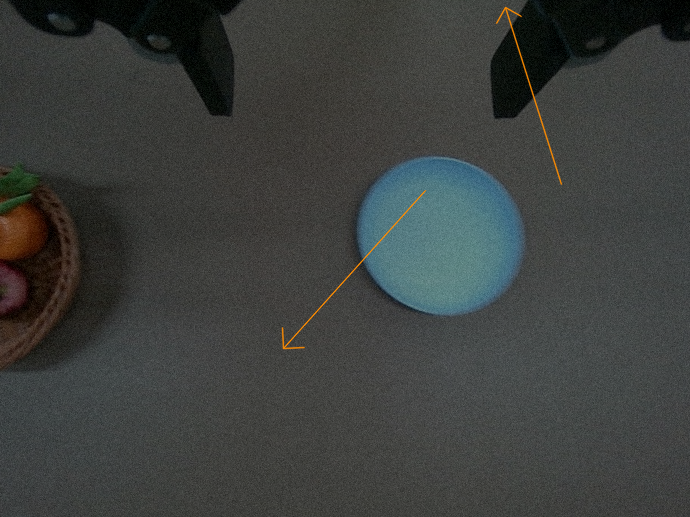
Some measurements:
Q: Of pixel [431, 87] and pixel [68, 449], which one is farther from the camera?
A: pixel [431, 87]
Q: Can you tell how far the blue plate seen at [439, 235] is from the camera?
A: about 21.9 in
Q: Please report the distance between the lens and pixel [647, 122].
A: about 23.8 in
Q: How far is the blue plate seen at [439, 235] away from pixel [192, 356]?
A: about 13.3 in
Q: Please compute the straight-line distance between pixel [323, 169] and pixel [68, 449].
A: about 18.0 in
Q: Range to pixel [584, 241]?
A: about 22.4 in
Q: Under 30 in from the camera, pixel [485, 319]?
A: yes
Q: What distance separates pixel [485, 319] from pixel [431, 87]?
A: about 12.6 in
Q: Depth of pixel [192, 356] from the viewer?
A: about 20.7 in
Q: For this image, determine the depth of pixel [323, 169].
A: about 22.7 in
